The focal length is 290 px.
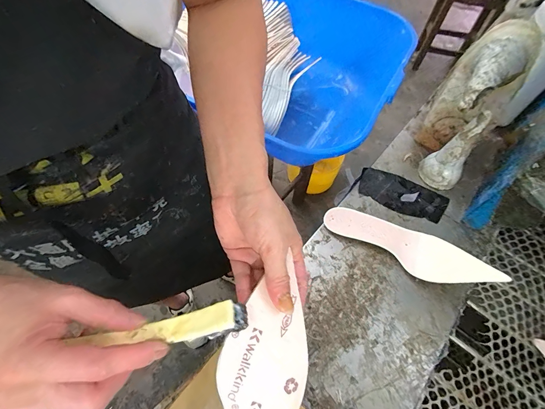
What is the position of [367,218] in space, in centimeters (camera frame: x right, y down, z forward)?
(15.9, 2.4, 48.9)

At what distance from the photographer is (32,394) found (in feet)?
0.584

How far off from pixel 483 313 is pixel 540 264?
0.138 m

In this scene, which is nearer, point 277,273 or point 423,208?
point 277,273

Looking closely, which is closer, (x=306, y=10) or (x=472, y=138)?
(x=472, y=138)

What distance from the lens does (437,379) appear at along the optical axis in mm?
394

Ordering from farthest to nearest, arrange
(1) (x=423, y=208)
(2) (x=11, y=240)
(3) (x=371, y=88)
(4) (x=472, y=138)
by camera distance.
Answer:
(3) (x=371, y=88)
(1) (x=423, y=208)
(4) (x=472, y=138)
(2) (x=11, y=240)

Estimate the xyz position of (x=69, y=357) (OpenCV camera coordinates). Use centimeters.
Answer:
(-12.5, 9.5, 17.9)

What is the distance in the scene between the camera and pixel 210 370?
311mm

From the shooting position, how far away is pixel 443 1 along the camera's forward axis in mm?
1711

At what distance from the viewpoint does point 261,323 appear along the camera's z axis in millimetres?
237

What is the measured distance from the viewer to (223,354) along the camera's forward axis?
224mm

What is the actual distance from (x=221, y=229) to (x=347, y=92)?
0.718 m

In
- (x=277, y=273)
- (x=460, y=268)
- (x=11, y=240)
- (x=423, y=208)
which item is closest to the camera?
(x=277, y=273)

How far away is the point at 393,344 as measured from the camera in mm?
399

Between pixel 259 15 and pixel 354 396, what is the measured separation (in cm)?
45.2

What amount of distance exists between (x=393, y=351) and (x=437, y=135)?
0.406 meters

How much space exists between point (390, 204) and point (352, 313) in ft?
0.694

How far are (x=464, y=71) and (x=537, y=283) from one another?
37.0 cm

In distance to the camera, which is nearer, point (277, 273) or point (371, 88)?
point (277, 273)

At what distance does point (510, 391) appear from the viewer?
39.5 centimetres

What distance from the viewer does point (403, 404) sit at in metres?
0.365

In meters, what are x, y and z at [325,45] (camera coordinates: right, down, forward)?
(0.156, -0.465, 0.851)
